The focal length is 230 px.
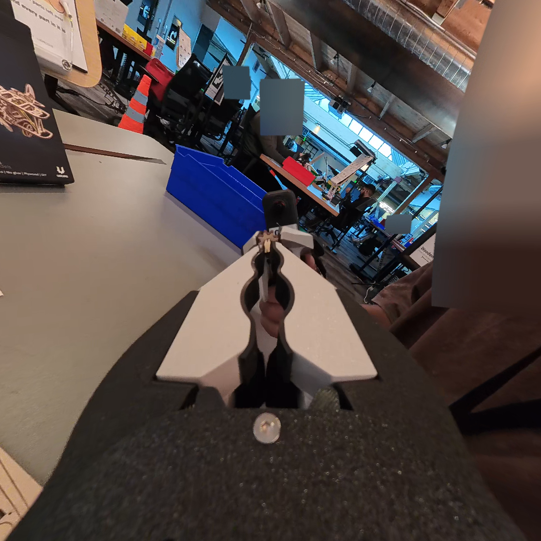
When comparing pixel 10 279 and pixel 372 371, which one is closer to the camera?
pixel 372 371

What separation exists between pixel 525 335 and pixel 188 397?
32.3 cm

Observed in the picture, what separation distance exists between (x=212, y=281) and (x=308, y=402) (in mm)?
206

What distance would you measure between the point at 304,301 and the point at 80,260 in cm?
28.4

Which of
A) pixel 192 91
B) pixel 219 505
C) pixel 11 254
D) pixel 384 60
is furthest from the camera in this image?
pixel 384 60

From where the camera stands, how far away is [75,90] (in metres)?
2.576

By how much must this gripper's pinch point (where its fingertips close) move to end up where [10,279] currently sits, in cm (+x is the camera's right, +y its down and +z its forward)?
(-23.1, 2.3, 4.9)

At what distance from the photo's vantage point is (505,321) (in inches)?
9.60

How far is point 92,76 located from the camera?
0.388 m

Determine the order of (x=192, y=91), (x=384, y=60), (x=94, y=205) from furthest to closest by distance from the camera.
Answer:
(x=384, y=60) > (x=192, y=91) > (x=94, y=205)

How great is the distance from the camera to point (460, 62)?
2669 millimetres

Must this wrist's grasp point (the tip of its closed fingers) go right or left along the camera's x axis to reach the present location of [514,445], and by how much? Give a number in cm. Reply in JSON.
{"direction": "right", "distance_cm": 20.2}

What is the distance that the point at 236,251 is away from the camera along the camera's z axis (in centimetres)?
50.1

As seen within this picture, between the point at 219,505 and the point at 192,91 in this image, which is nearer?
the point at 219,505

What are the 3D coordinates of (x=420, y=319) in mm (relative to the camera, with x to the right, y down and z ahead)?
(233, 77, 353)

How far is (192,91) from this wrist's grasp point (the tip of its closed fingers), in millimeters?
3248

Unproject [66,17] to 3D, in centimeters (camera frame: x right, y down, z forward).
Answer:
(-30.6, -37.9, 34.0)

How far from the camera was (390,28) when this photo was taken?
278.3 centimetres

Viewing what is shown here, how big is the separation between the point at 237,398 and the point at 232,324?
199 mm

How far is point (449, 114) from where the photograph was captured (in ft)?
10.702

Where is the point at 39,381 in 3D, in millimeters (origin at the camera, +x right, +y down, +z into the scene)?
(-165, 80, 163)

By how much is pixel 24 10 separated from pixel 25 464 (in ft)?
1.684

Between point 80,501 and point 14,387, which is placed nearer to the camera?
point 80,501

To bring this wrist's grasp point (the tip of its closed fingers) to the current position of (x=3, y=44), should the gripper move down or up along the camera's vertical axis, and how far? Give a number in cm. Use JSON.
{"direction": "up", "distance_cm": 24.4}

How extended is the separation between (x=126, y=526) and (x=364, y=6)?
14.413ft

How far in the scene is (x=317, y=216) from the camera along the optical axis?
2052 millimetres

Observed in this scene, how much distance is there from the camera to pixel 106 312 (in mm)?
229
